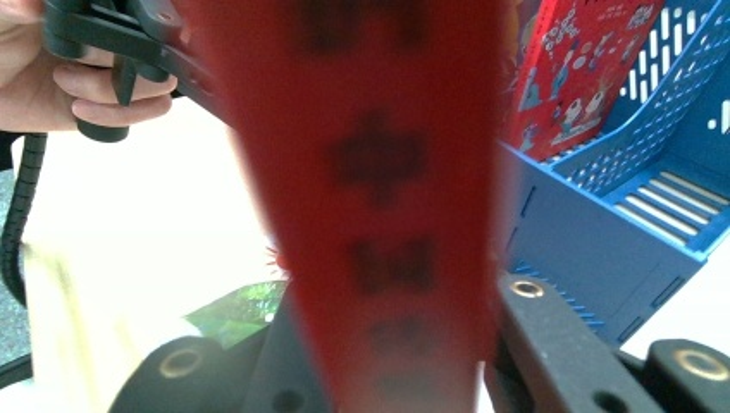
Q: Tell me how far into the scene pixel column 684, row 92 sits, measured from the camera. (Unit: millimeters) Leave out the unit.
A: 298
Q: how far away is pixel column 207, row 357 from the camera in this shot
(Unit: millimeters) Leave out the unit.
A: 63
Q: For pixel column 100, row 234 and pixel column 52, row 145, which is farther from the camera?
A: pixel column 52, row 145
